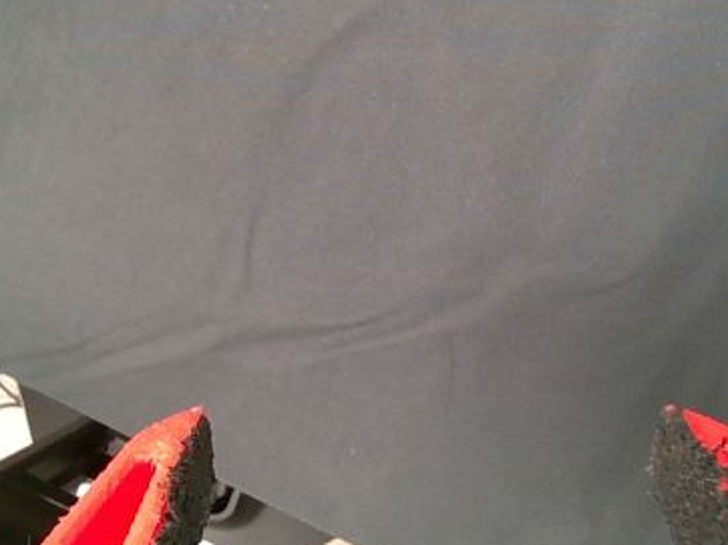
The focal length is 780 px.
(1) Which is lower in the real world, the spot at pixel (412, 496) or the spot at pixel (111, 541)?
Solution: The spot at pixel (412, 496)
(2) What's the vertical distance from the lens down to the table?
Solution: Roughly 24.4cm
